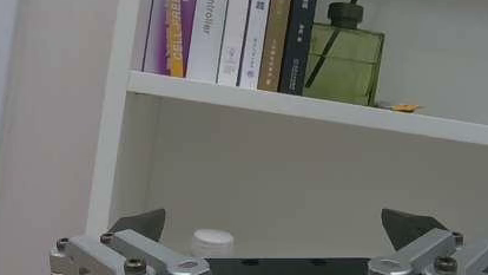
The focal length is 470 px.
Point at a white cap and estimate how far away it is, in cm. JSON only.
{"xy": [210, 243], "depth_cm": 42.9}
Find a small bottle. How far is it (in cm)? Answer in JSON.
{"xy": [344, 52], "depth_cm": 52.6}
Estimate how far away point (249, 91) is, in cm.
40.6
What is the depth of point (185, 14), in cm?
46.0
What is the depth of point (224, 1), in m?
0.460
